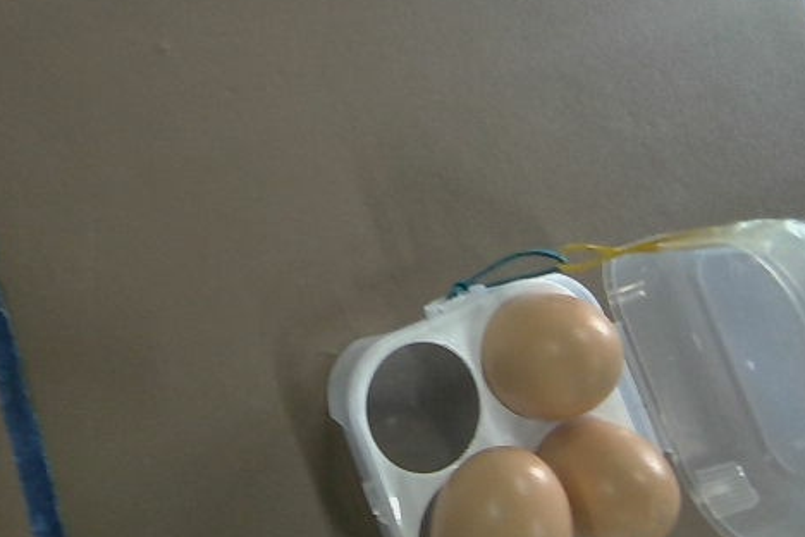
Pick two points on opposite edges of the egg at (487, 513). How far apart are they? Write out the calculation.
True size ≈ 4.2 cm
Opposite edges: (432, 513), (570, 513)
Size in the image = 570 - 432 = 138 px
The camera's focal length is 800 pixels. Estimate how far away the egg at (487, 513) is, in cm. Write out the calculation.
Depth = focal length · true size / size in the image = 800 · 4.2 / 138 = 24.3 cm
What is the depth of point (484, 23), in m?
0.341
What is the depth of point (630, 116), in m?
0.353
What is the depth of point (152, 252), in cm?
28.6
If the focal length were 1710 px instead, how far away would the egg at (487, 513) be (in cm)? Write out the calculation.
Depth = focal length · true size / size in the image = 1710 · 4.2 / 138 = 52.0 cm
